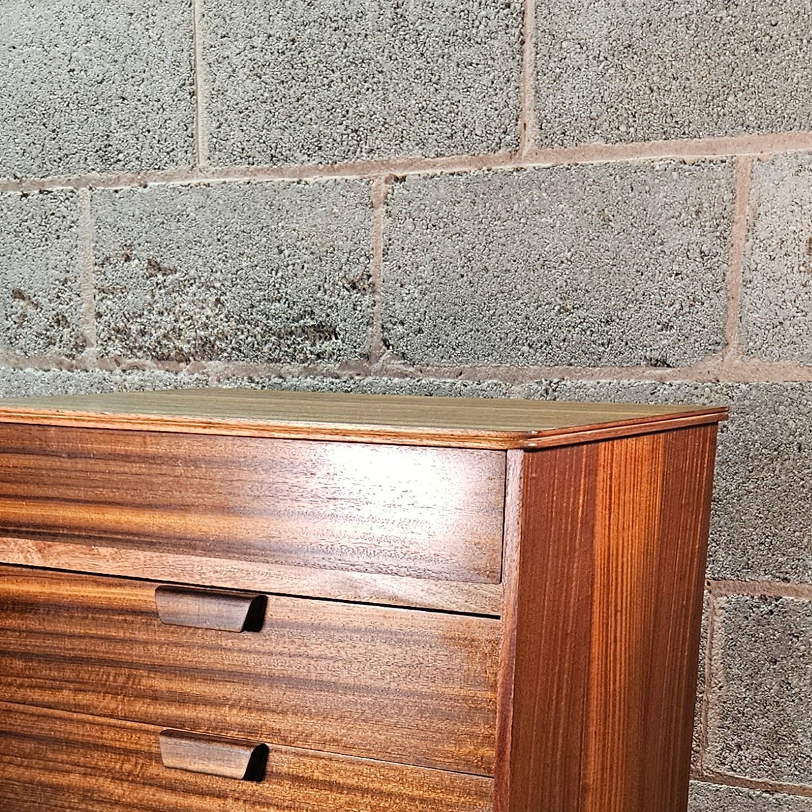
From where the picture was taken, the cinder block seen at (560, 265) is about two hundred twenty-four centimetres away.
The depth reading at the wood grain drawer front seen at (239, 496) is one hundred eighty centimetres.
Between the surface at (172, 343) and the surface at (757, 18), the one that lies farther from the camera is the surface at (172, 343).
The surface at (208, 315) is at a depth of two hundred fifty-two centimetres.
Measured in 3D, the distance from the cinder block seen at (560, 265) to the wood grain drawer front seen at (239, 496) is sixty-two centimetres.
